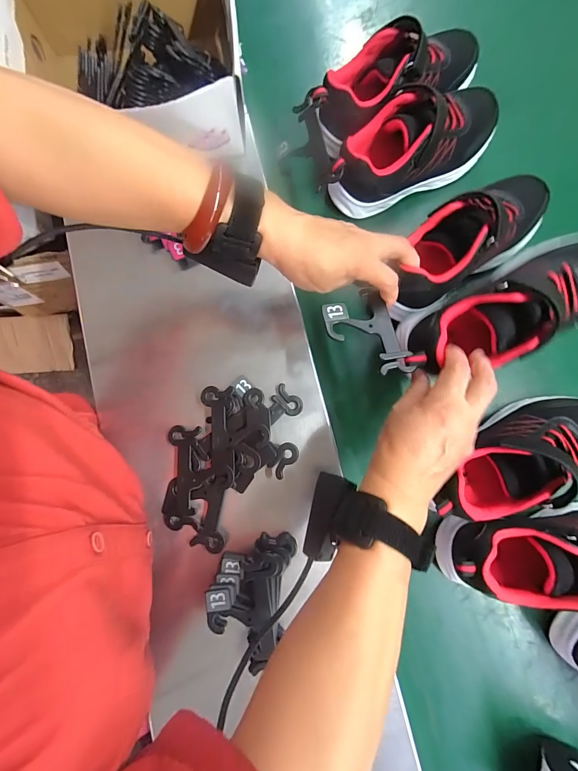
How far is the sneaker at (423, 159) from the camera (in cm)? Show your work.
Edges: (327, 183), (499, 111)
Real span parallel to the image plane ≈ 21.3 cm
Span in the image = √((499 - 327)² + (183 - 111)²) = 186 px
Focal length ≈ 330 px
Depth = focal length × real span / span in the image = 330 × 21.3 / 186 = 37.8 cm
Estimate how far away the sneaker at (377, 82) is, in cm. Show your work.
Edges: (318, 123), (476, 37)
Real span parallel to the image plane ≈ 21.0 cm
Span in the image = √((476 - 318)² + (123 - 37)²) = 180 px
Depth = focal length × real span / span in the image = 330 × 21.0 / 180 = 38.5 cm
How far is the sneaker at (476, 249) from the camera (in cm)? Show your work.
Edges: (399, 277), (549, 188)
Real span parallel to the image plane ≈ 18.2 cm
Span in the image = √((549 - 399)² + (277 - 188)²) = 174 px
Depth = focal length × real span / span in the image = 330 × 18.2 / 174 = 34.5 cm
